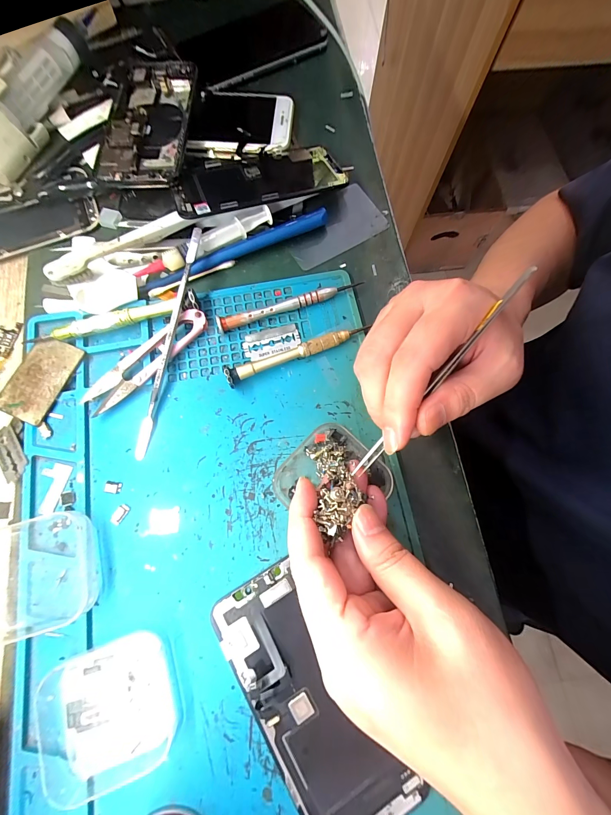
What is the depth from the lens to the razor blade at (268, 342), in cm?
23.0
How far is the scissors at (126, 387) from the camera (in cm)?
22.2
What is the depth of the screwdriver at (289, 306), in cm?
23.4
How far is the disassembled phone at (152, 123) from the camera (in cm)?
26.2
